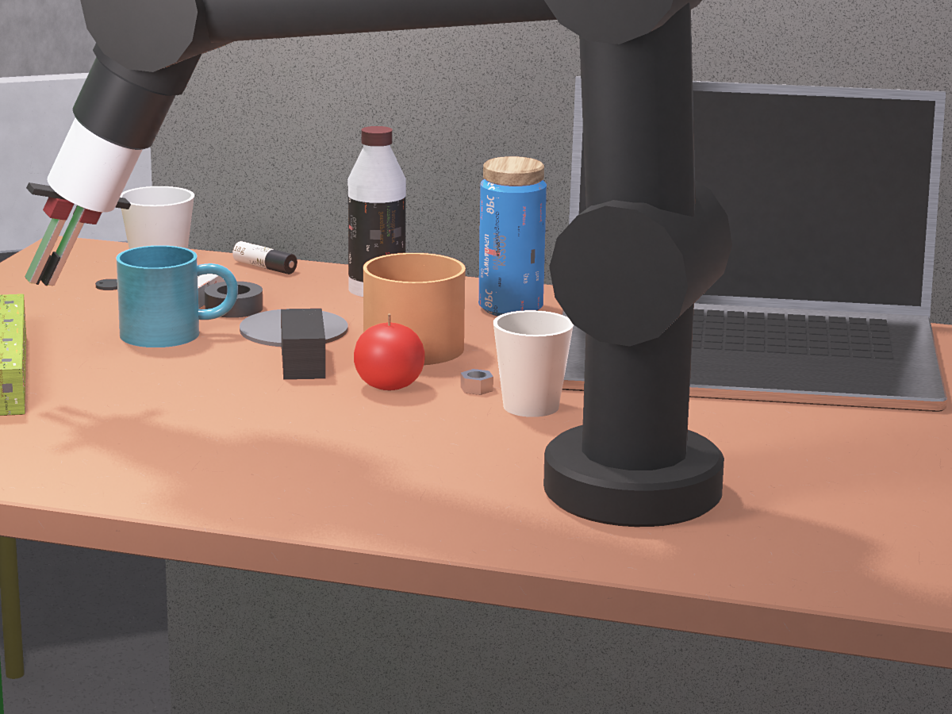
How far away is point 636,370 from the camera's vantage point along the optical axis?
1597 millimetres

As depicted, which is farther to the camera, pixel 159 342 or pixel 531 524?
pixel 159 342

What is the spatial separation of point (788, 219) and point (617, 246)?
544mm

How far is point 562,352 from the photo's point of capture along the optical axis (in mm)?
1808

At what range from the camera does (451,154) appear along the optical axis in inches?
97.17

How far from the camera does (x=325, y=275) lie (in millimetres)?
2187

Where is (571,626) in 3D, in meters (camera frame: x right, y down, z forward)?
(0.115, 0.325, 2.619)

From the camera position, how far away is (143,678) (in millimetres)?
3350

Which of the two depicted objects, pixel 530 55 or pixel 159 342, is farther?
pixel 530 55

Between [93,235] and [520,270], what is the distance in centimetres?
166.2

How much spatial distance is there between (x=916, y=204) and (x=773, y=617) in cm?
67.0

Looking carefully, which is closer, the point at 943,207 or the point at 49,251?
the point at 49,251

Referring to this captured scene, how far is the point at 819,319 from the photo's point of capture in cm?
203.8

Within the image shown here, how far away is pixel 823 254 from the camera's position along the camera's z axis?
6.753ft

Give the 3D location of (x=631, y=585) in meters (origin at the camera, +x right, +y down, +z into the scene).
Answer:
(0.108, 0.159, 1.517)

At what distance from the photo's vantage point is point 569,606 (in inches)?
60.36

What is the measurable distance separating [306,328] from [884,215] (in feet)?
1.841
